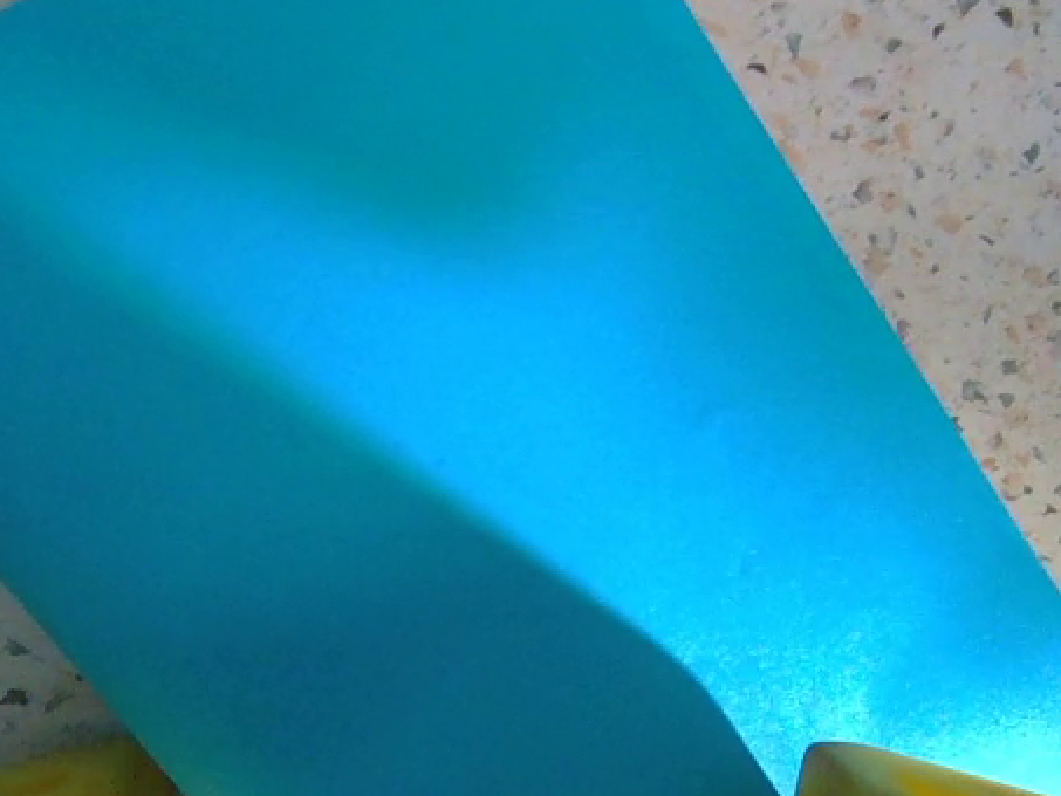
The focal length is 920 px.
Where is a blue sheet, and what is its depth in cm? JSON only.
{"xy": [338, 291], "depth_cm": 8.8}
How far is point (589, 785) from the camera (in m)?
0.090
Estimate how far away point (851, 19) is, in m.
0.106
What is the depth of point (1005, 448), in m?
0.111
